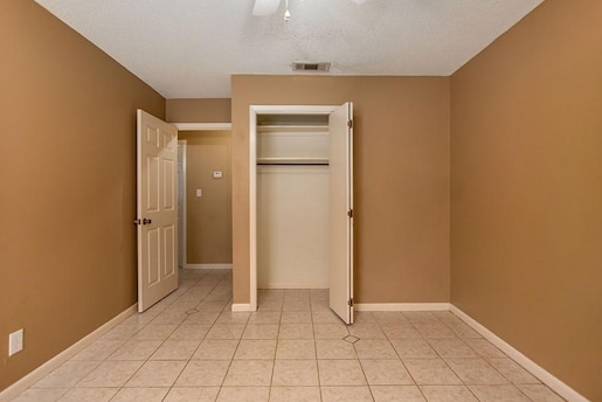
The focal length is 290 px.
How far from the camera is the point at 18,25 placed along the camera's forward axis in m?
1.77

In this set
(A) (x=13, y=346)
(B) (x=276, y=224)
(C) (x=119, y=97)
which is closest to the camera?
(A) (x=13, y=346)

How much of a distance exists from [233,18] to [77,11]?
3.38 feet

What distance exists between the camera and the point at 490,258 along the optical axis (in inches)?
94.7

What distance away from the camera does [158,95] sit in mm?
3548

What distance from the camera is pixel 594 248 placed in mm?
1561

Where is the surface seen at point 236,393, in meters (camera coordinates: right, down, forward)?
(-0.39, 1.16, 1.78)

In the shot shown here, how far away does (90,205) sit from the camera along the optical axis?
7.88 ft

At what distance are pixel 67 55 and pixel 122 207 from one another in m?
1.32

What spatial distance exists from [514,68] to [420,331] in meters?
2.23

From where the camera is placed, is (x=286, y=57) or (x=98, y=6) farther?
(x=286, y=57)

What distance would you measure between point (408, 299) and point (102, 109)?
11.2 ft

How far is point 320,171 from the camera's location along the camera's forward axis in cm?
377

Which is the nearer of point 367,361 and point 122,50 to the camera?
point 367,361

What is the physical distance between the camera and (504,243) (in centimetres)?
223

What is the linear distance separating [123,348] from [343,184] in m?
2.28

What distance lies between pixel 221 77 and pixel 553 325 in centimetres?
341

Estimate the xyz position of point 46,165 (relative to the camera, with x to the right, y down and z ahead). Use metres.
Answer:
(-1.72, -0.24, 1.98)

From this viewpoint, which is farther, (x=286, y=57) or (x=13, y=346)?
(x=286, y=57)

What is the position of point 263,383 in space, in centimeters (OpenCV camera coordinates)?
(-24, 116, 186)

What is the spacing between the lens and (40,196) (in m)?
1.93

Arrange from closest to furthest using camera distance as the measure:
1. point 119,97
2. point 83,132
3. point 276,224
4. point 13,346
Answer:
1. point 13,346
2. point 83,132
3. point 119,97
4. point 276,224

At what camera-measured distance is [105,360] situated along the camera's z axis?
2142 mm
